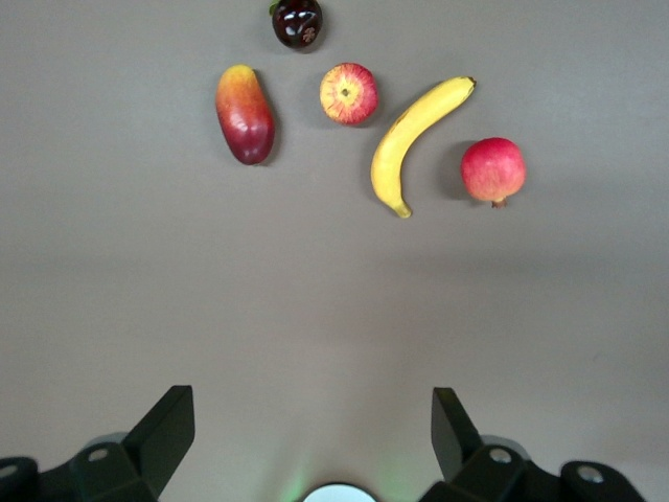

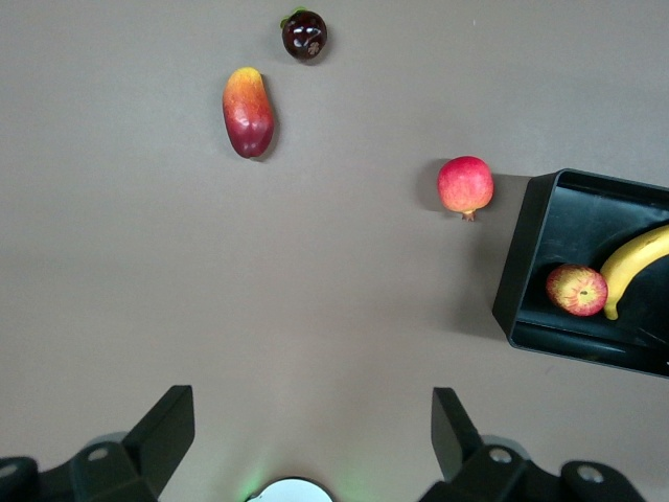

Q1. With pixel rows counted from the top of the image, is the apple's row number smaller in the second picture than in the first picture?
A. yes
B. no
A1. B

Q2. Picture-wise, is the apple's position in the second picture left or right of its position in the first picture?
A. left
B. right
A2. B

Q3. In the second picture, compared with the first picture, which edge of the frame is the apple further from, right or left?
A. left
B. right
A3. A

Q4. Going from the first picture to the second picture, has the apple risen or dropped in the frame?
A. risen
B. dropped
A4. B

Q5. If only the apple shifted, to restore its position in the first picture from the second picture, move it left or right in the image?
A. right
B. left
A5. B

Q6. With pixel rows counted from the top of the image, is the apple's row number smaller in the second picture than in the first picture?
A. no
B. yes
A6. A

